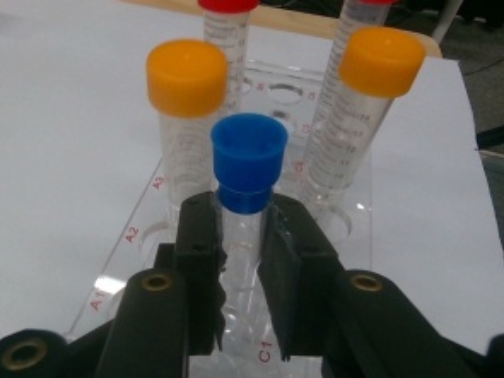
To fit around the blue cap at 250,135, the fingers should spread 12mm.
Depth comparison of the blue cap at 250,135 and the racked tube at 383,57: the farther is the racked tube.
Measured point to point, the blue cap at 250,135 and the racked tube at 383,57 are 57mm apart.
